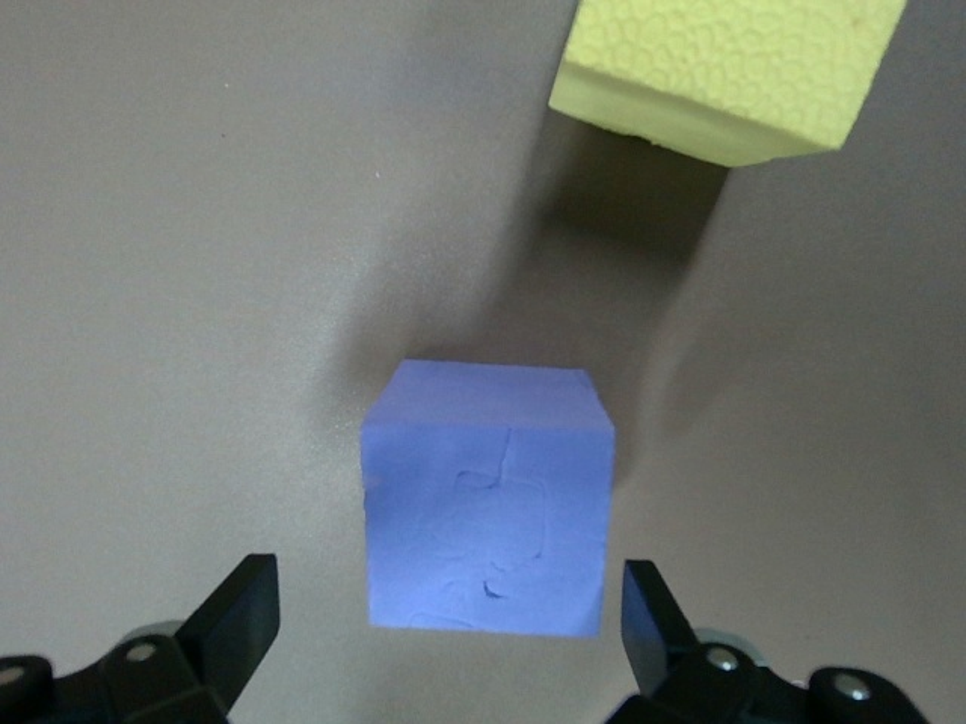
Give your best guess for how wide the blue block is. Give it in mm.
61 mm
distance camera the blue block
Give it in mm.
144 mm
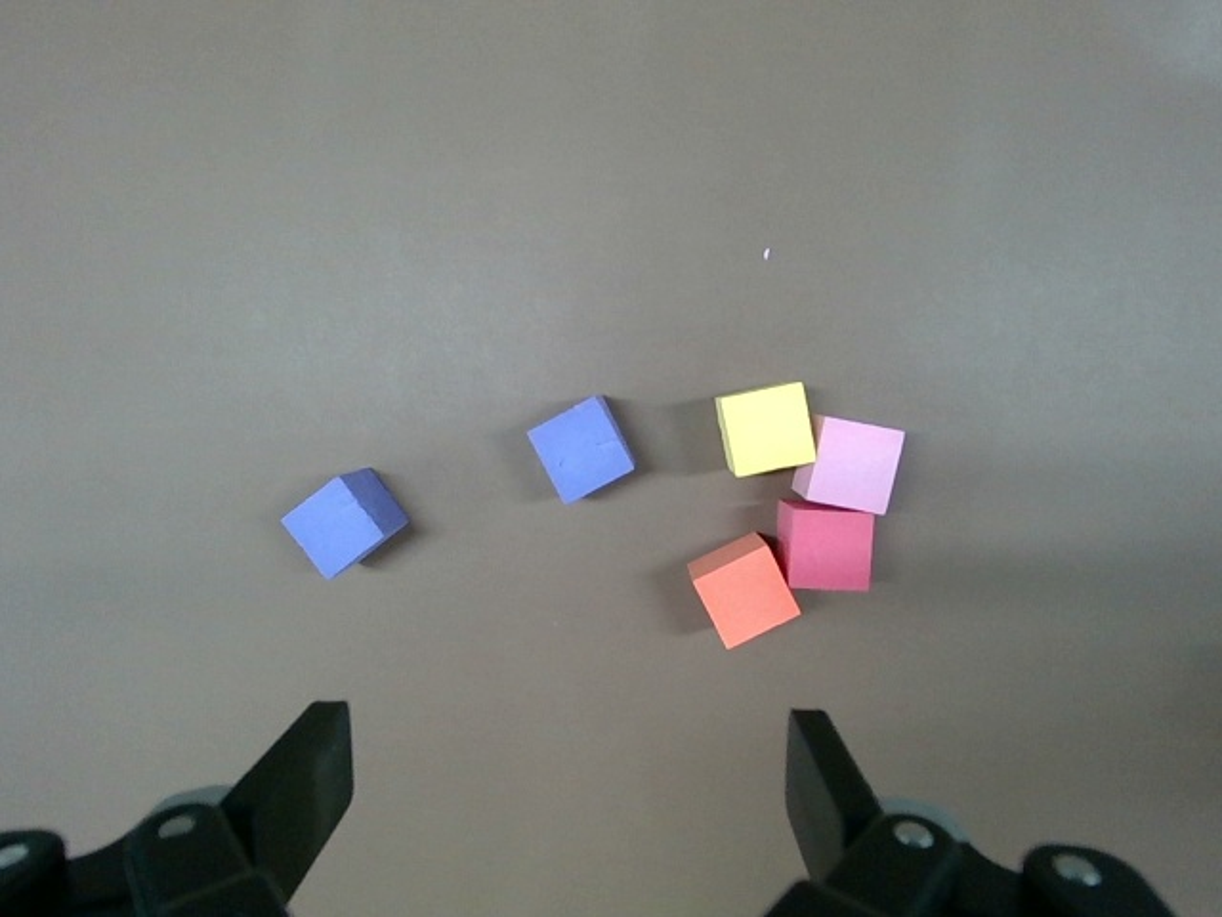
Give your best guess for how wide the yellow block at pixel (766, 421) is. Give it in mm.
65 mm
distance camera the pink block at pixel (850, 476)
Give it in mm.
542 mm
